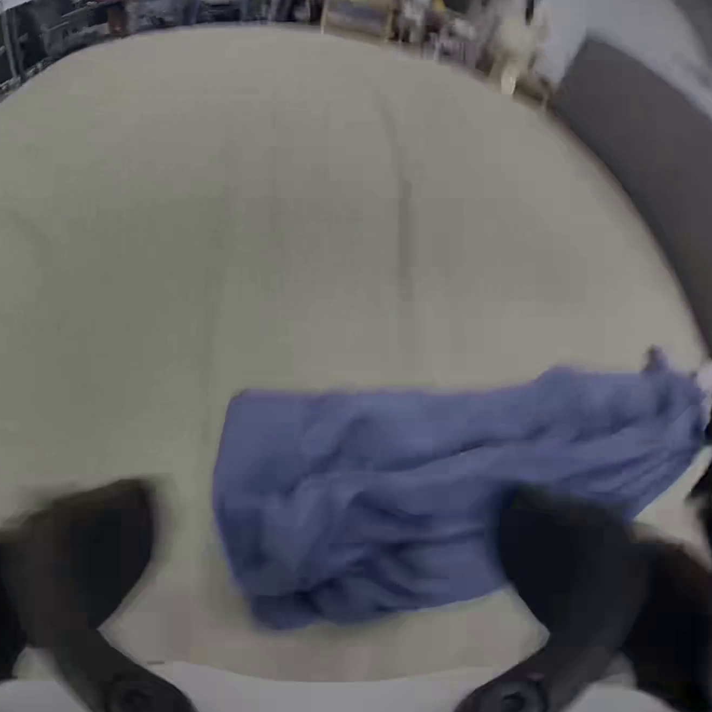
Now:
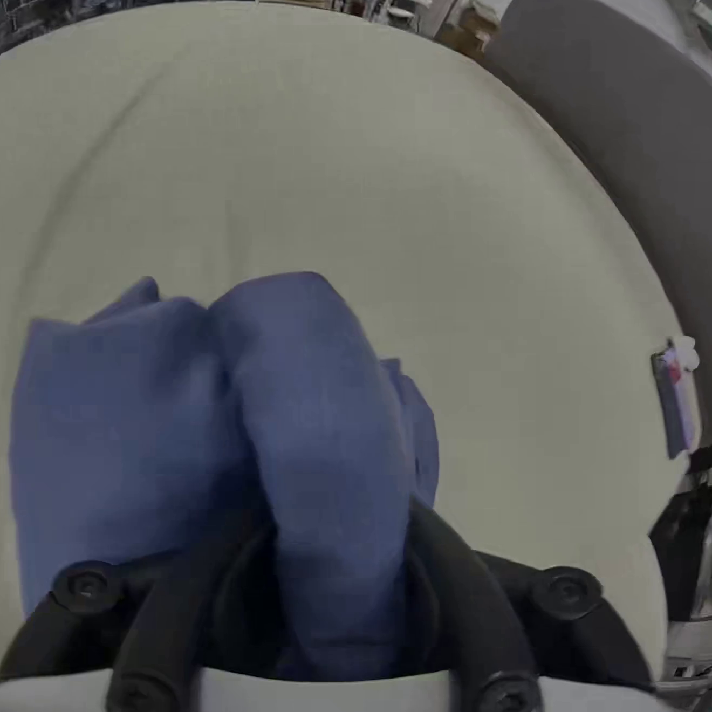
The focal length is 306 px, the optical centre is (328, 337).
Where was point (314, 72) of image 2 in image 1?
[504, 170]
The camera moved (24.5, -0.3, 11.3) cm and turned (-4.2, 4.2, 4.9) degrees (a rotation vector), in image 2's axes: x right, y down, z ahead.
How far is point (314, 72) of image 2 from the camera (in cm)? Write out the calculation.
Same point in image 1: (504, 170)
Lens distortion: too large to triangulate
Depth by eye ~ 27.4 cm
